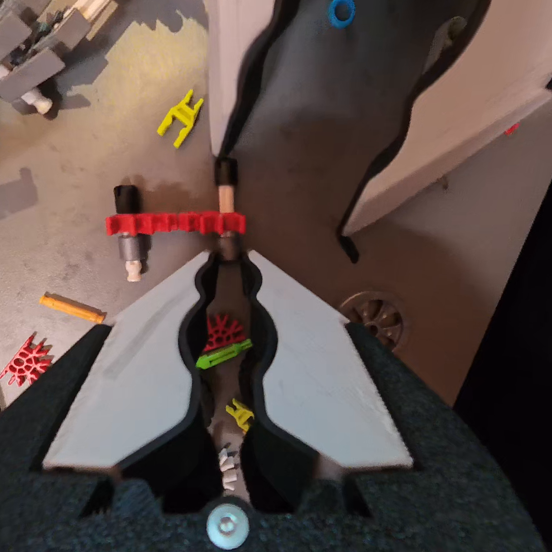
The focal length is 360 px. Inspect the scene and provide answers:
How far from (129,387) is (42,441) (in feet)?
0.059

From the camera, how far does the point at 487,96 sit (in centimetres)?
8.7

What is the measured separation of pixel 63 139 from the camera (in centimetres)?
12.9

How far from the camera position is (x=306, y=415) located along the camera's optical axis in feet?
0.234

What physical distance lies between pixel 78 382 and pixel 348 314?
0.126 metres

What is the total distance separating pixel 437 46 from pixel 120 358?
159 mm

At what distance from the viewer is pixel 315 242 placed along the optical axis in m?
0.162

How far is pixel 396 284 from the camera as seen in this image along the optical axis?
0.577 feet

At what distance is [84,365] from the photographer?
0.077 metres

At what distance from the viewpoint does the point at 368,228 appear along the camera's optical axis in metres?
0.166

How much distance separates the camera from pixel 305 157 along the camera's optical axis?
0.152 metres

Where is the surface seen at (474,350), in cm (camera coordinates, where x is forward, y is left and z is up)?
(19.5, -9.8, -3.8)

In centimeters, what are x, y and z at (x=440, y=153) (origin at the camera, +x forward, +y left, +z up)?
(9.8, -4.0, 3.0)

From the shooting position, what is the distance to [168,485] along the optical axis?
6.9cm

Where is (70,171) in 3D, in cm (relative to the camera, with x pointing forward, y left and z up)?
(13.2, 7.8, 3.9)
